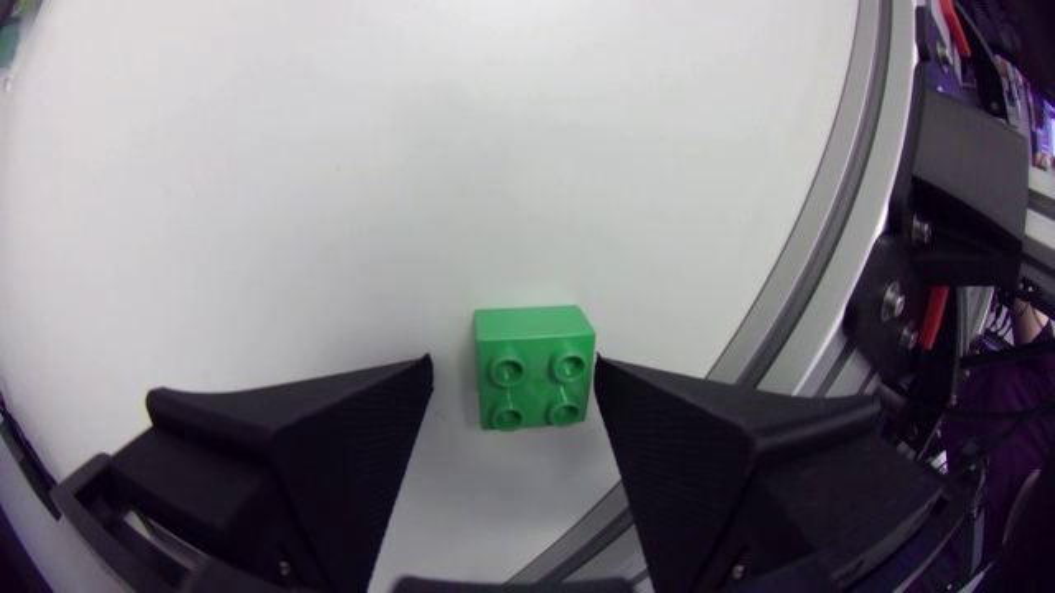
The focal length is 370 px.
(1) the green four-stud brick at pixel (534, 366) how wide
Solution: 3 centimetres.
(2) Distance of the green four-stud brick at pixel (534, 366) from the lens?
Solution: 10 centimetres.
